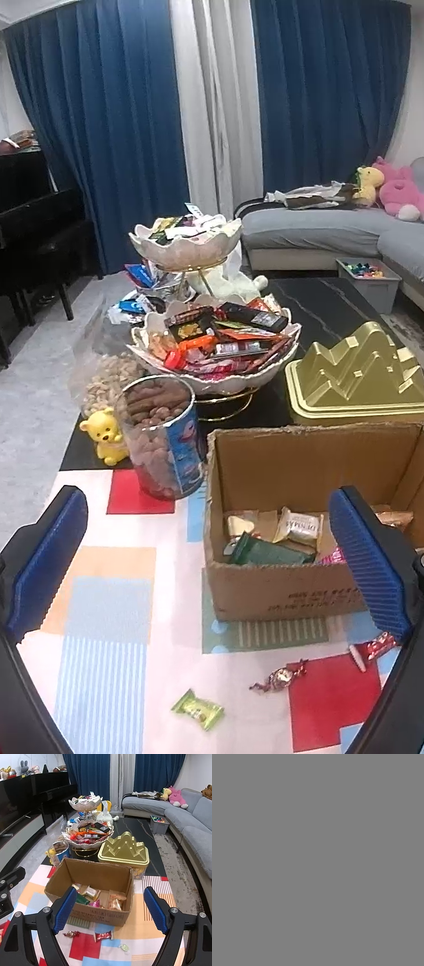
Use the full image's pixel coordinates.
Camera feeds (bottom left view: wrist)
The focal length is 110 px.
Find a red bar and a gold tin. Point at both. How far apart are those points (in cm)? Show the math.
Red bar: pixel (103, 936), depth ≈ 27.9 cm
Gold tin: pixel (123, 850), depth ≈ 41.0 cm
Offset in the image plane ≈ 28.1 cm
Depth offset = 41.0 - 27.9 = 13.1 cm
Straight-line distance = sqrt(offset in the image plane^2 + depth offset^2) = sqrt(28.1^2 + 13.1^2) = 31.0 cm
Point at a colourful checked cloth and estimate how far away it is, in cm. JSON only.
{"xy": [90, 946], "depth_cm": 26.2}
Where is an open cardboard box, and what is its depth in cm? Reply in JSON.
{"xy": [101, 914], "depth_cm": 24.7}
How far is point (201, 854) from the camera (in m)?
0.692
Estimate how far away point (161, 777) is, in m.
1.852
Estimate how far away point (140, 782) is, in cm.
202.7
